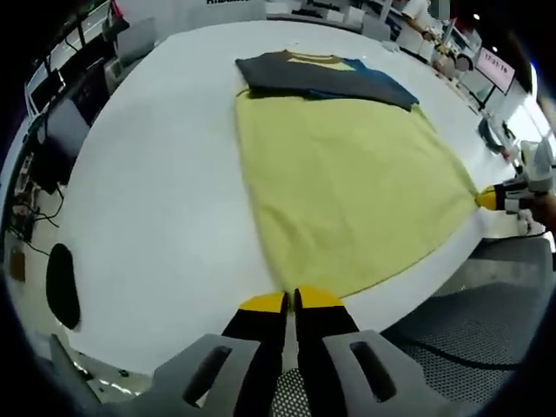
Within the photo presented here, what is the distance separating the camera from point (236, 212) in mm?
147

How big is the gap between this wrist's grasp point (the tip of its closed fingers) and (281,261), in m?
0.01

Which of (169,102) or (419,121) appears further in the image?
(419,121)

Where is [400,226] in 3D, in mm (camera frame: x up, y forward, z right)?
(-18, 154, 117)

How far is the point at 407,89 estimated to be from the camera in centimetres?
32.1

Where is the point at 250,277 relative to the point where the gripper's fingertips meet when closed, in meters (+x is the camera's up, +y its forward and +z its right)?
(-0.001, 0.004, -0.021)

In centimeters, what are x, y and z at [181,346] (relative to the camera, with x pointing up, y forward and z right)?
(-10.8, 9.8, -8.0)

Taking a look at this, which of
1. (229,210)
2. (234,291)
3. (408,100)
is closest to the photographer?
(234,291)

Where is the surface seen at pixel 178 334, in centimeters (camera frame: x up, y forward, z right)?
(-9.8, 10.2, -8.1)

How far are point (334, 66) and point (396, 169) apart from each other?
269mm

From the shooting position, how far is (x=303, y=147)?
17.7 cm

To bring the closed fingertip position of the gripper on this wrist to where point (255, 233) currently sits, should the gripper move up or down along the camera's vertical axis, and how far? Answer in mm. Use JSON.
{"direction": "up", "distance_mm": 31}

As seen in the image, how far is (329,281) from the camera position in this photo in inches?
5.00

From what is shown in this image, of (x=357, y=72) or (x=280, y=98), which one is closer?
(x=280, y=98)

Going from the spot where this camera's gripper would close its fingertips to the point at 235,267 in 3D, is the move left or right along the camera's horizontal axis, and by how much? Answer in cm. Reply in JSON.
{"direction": "left", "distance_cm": 3.2}

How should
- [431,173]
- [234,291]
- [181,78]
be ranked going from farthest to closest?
[181,78], [431,173], [234,291]

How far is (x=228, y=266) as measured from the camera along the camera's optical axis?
0.425 ft

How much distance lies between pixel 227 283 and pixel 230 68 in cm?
33.9

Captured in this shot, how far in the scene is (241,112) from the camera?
190 mm

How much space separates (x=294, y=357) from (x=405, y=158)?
246 millimetres

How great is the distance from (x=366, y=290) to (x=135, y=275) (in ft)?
0.65

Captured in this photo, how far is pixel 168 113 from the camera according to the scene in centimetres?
19.3

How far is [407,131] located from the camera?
21.8cm

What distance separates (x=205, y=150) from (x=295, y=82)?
0.16 m

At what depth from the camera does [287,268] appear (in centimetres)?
13.2

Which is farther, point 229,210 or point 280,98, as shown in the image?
point 280,98

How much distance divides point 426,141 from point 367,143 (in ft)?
0.47
